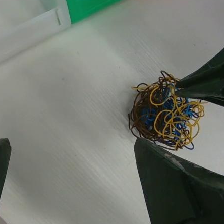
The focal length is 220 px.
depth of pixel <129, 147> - 0.313 m
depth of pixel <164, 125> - 0.283 m
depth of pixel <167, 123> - 0.280 m
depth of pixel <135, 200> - 0.308 m
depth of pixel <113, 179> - 0.301 m
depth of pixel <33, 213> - 0.262 m
